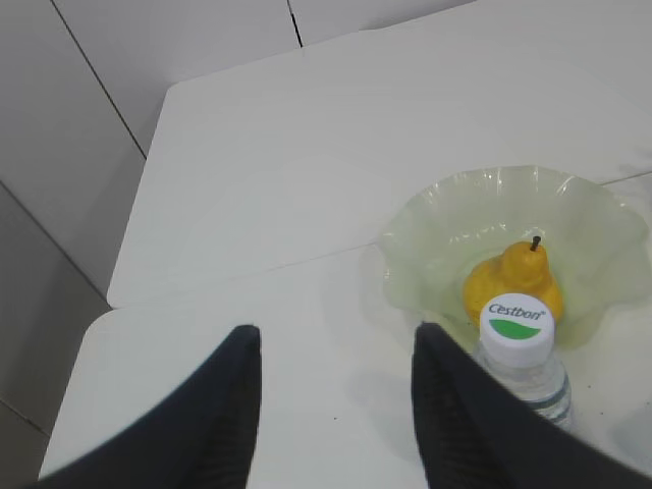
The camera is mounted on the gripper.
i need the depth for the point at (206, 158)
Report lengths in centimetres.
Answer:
Maybe 76.5 cm.
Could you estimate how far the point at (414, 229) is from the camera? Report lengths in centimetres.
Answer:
48.4 cm or so.
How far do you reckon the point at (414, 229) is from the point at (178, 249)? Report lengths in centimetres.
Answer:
My estimate is 30.1 cm.
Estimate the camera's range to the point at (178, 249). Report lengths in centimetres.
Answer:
That's 62.0 cm.
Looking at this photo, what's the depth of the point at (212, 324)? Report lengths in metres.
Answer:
0.513 m.
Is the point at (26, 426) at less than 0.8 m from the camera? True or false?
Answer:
false
